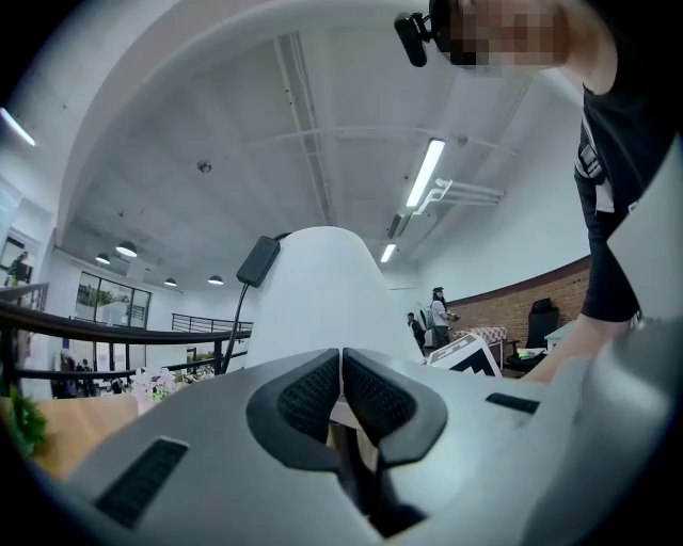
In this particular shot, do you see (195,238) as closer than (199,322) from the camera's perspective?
Yes

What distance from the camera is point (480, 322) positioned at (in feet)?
9.606

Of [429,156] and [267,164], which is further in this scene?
[267,164]

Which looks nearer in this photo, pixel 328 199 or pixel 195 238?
pixel 328 199

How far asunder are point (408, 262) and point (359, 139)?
5.106 m

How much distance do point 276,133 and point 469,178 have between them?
11.143ft

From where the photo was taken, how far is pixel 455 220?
11.306ft

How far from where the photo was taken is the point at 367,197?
3.324 metres

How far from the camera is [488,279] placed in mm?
2681

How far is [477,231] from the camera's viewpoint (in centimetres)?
283.3

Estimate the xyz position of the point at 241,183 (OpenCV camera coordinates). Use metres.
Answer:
(-2.105, -1.876, 2.892)

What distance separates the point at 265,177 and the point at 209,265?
587.0 cm

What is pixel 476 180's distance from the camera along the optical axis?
2.254 metres

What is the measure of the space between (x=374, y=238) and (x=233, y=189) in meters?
4.069

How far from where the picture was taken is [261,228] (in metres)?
4.508

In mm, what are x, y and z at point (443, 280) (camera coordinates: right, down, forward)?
(3063, 278, 4351)

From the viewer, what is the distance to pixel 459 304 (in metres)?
3.702
